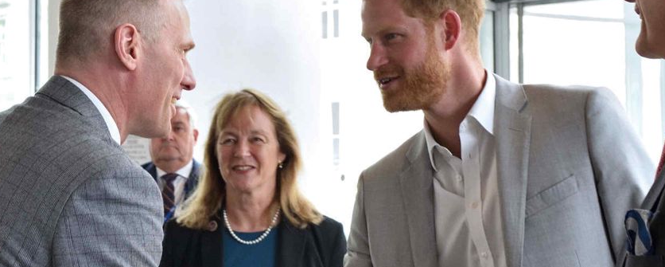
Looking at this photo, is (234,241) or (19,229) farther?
(234,241)

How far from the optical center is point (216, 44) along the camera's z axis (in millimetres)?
5219

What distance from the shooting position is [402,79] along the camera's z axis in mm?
2253

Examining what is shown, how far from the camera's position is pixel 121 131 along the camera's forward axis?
64.0 inches

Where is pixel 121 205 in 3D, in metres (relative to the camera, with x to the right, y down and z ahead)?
(-0.29, 0.10, 1.40)

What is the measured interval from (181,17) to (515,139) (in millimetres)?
752

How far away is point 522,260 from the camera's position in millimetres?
1988

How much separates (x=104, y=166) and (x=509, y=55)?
290 inches

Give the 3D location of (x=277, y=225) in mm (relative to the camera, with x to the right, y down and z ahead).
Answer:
(-183, 303, 3366)

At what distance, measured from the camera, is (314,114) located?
5.88 m

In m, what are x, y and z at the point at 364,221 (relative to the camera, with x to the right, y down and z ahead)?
(0.07, 0.20, 2.32)

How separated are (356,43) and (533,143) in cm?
840

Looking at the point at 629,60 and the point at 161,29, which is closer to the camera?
the point at 161,29

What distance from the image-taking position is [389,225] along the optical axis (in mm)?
2202

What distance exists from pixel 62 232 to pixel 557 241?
1031mm

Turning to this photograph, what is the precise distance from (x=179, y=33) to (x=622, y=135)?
0.94m

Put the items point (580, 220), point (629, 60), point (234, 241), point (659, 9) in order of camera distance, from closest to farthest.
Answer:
point (659, 9), point (580, 220), point (234, 241), point (629, 60)

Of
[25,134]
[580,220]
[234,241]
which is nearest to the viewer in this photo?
[25,134]

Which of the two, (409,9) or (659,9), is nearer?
(659,9)

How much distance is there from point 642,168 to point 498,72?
6.73m

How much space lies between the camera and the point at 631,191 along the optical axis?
2.05 m

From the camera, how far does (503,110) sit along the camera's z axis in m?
2.16

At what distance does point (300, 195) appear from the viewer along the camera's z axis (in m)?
3.50
